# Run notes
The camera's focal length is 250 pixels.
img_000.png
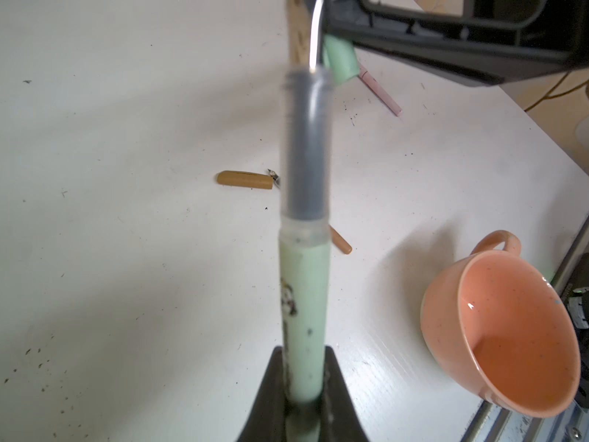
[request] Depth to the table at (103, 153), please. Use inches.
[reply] About 10.1in.
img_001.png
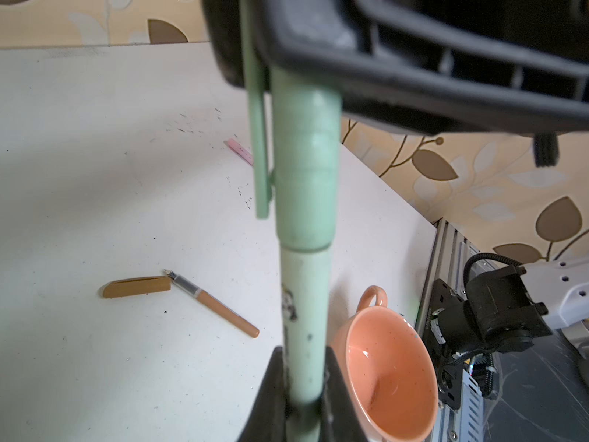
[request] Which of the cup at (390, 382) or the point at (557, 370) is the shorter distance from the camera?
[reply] The cup at (390, 382).
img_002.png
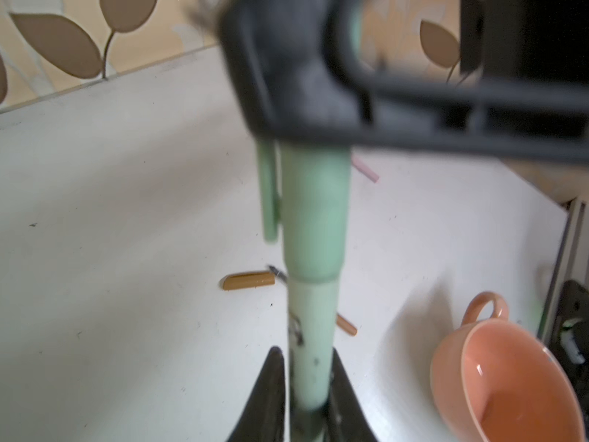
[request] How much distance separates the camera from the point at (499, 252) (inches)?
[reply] About 14.8in.
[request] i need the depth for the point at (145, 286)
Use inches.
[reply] About 10.8in.
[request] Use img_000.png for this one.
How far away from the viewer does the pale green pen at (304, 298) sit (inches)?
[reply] About 2.2in.
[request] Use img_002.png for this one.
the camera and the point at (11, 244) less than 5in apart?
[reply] Nope.
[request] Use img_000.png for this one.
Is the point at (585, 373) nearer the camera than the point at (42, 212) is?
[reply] Nope.
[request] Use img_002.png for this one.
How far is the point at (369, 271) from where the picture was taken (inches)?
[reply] About 12.8in.
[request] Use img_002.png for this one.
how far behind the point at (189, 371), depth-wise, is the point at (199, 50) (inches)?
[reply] About 10.1in.
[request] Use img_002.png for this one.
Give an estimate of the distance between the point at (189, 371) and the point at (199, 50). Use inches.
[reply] About 20.9in.
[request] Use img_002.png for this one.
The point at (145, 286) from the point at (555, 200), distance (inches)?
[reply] About 29.9in.
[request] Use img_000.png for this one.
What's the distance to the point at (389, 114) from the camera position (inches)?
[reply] About 14.3in.
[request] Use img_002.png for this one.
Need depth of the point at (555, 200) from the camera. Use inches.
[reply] About 19.7in.
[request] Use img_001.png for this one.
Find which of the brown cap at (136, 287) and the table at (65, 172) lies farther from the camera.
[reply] The table.
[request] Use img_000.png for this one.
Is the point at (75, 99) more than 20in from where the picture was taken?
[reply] Nope.
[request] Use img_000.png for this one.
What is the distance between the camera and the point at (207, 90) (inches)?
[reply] About 12.2in.
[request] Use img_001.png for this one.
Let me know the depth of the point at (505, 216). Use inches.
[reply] About 21.7in.
